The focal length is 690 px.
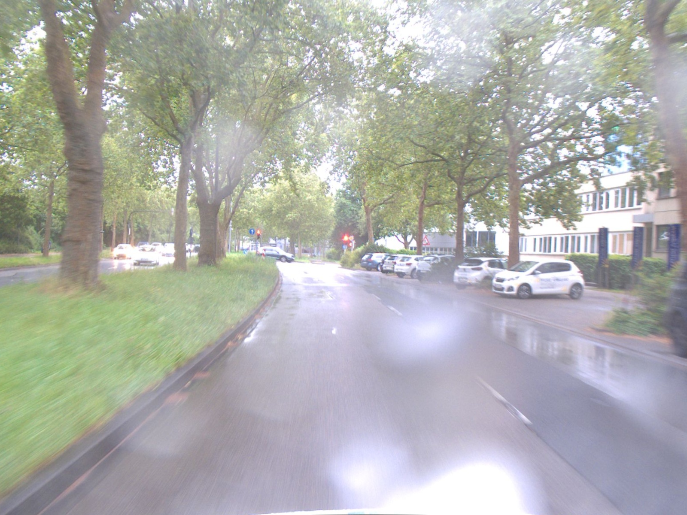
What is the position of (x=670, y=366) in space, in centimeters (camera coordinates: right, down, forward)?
(482, 153, 1009)

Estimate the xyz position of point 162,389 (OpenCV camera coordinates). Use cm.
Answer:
(-181, 125, 701)

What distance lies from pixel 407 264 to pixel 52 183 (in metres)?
27.2

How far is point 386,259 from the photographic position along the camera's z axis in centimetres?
5076

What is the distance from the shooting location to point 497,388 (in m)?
8.09

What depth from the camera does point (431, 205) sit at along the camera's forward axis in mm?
54042

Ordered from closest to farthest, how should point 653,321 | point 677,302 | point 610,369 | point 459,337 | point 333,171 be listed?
1. point 610,369
2. point 677,302
3. point 459,337
4. point 653,321
5. point 333,171

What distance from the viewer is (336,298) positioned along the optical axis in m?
21.5

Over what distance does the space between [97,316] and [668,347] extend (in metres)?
9.37

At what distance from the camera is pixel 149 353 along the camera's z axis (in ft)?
25.9

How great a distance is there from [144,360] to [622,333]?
1016 cm

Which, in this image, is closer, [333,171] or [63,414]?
[63,414]

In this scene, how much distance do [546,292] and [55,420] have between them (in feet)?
78.7

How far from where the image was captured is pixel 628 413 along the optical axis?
22.8ft

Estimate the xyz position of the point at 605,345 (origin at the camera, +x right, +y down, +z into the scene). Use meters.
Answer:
(4.58, 1.47, 11.99)

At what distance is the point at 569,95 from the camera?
80.0ft

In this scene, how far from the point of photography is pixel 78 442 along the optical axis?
498 cm

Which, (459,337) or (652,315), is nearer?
(459,337)

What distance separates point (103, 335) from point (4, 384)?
290 centimetres

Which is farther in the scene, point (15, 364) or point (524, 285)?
point (524, 285)

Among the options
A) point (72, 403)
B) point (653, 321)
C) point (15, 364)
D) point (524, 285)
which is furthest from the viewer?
point (524, 285)

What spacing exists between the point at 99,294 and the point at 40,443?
9224 millimetres

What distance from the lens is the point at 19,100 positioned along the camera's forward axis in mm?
32303
